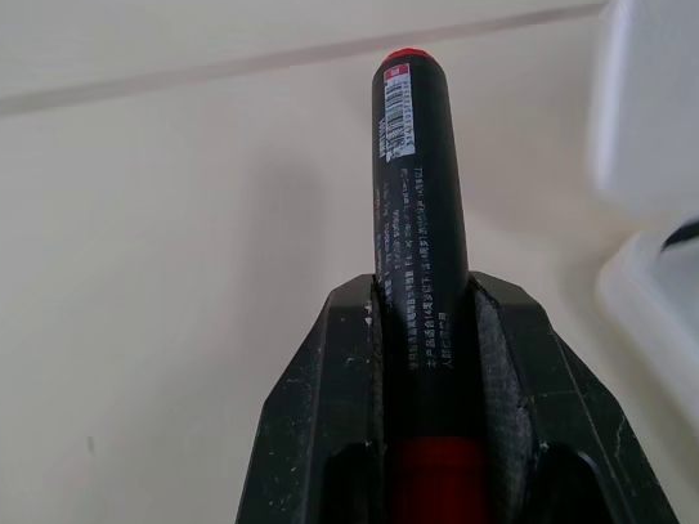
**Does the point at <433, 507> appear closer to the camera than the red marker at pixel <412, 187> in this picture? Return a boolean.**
True

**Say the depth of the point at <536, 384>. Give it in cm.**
6.2 centimetres

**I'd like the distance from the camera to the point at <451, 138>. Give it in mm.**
106 millimetres

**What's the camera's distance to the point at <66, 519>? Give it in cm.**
10.8 centimetres

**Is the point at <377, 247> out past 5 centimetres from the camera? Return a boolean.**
True

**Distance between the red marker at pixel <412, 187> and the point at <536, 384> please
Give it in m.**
0.045 metres

